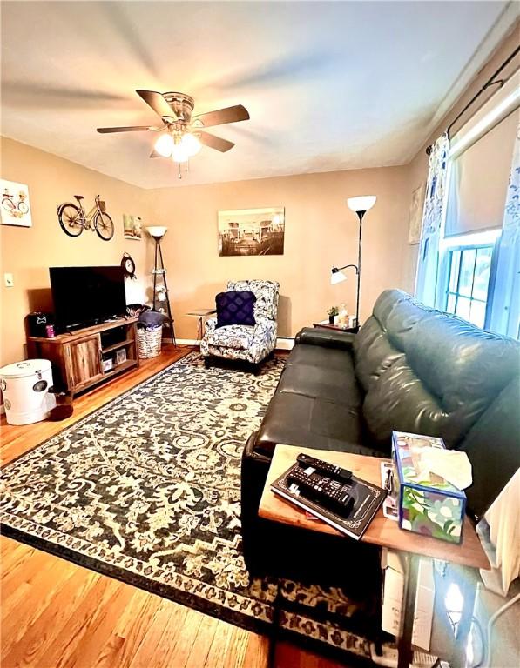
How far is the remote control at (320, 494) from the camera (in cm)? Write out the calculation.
Edge pixels: (289, 472), (352, 507)
Physical size across the line of sight ≈ 20.8 cm
Size in pixels = √((352 - 289)² + (507 - 472)²) = 72 px
Focal length ≈ 300 px
Depth = focal length × physical size / size in pixels = 300 × 20.8 / 72 = 86.7 cm
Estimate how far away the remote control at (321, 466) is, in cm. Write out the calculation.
Edge pixels: (296, 458), (352, 479)
Physical size across the line of sight ≈ 18.6 cm
Size in pixels = √((352 - 296)² + (479 - 458)²) = 60 px
Depth = focal length × physical size / size in pixels = 300 × 18.6 / 60 = 93.0 cm
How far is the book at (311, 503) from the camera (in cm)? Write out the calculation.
Edge pixels: (279, 475), (372, 522)
Physical size across the line of sight ≈ 28.7 cm
Size in pixels = √((372 - 279)² + (522 - 475)²) = 104 px
Depth = focal length × physical size / size in pixels = 300 × 28.7 / 104 = 82.8 cm
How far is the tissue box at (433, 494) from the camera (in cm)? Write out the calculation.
Edge pixels: (424, 436), (434, 539)
Physical size across the line of sight ≈ 25.4 cm
Size in pixels = √((434 - 424)² + (539 - 436)²) = 103 px
Depth = focal length × physical size / size in pixels = 300 × 25.4 / 103 = 74.0 cm
